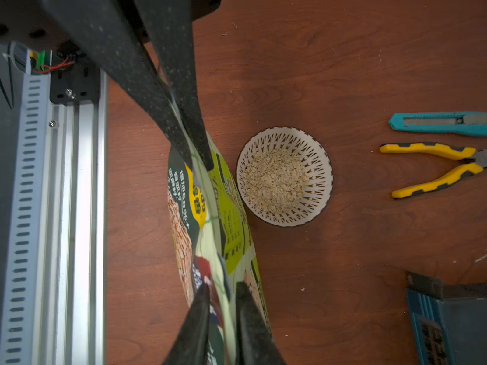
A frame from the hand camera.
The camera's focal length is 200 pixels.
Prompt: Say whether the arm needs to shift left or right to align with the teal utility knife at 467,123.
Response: right

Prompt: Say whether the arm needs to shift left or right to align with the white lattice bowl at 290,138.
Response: right

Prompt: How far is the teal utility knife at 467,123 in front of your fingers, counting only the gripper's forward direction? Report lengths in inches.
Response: 9.7 inches

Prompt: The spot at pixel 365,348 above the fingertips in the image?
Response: no

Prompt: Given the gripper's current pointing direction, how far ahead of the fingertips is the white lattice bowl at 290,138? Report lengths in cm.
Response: 20.3 centimetres

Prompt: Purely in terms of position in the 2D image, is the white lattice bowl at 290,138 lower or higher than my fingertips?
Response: higher

